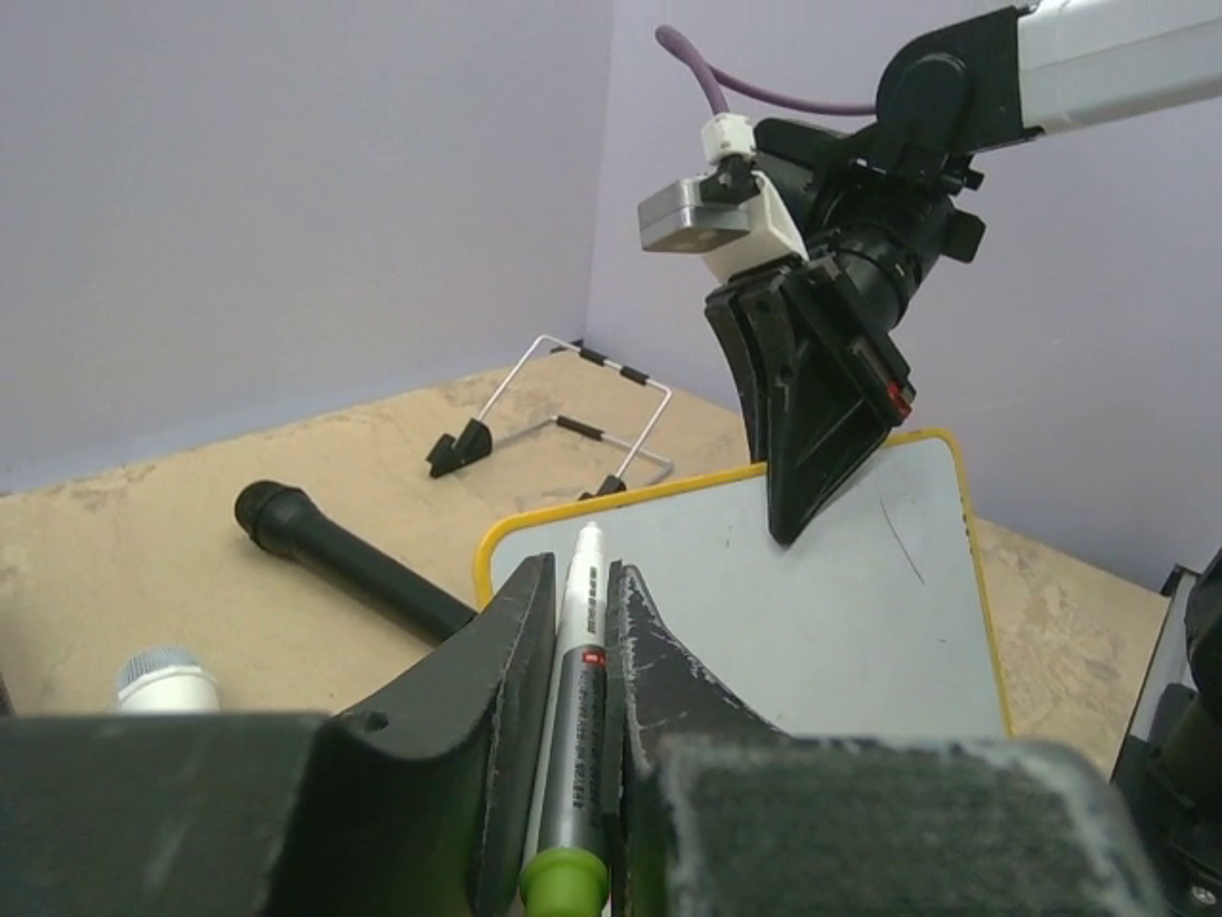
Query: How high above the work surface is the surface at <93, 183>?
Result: 22.0 centimetres
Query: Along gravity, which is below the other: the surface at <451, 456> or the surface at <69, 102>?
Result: the surface at <451, 456>
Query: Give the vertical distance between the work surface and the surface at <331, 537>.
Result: 3.5 centimetres
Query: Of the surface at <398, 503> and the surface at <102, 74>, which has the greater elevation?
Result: the surface at <102, 74>
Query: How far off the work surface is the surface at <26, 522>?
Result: 0.0 centimetres
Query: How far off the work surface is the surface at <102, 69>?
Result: 29.6 centimetres
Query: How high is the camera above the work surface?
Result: 33.9 centimetres
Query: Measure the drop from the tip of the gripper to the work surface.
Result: 24.7 centimetres
